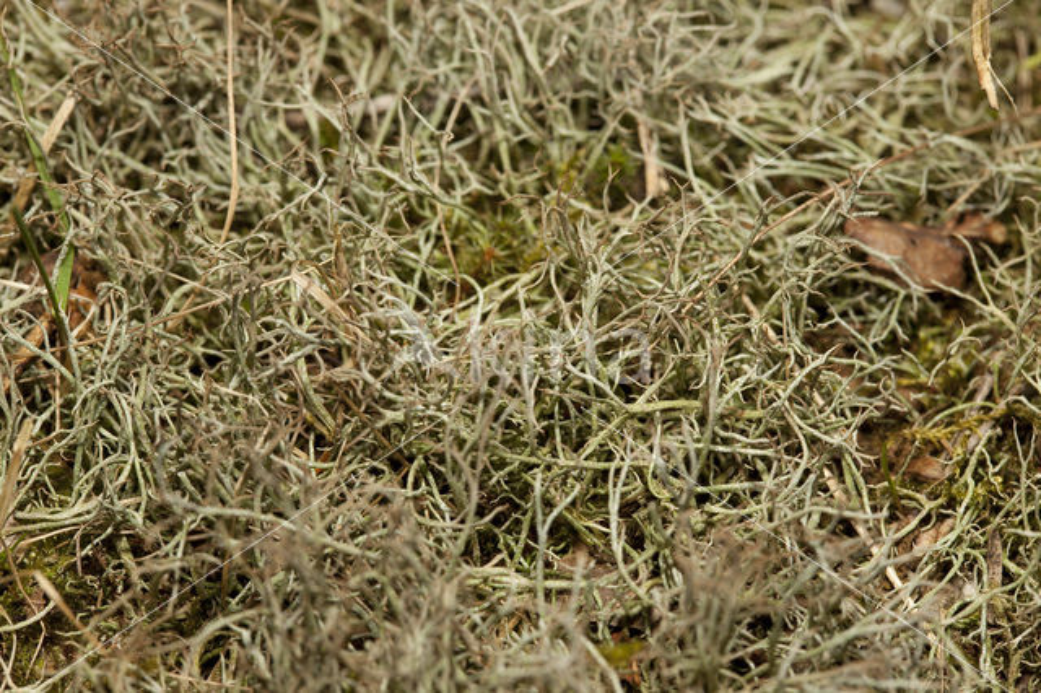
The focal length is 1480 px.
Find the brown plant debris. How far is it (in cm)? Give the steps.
Position in the image: (923, 248)
Endpoints: (846, 233), (1004, 241)
Size in the image = sqrt((1004 - 846)**2 + (241 - 233)**2) = 158 px
Actual size ~ 2.5 cm
Depth = focal length * actual size / size in the image = 1480 * 2.5 / 158 = 23.4 cm
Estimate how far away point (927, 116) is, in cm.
25.3
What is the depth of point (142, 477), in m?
0.206
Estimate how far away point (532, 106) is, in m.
0.242
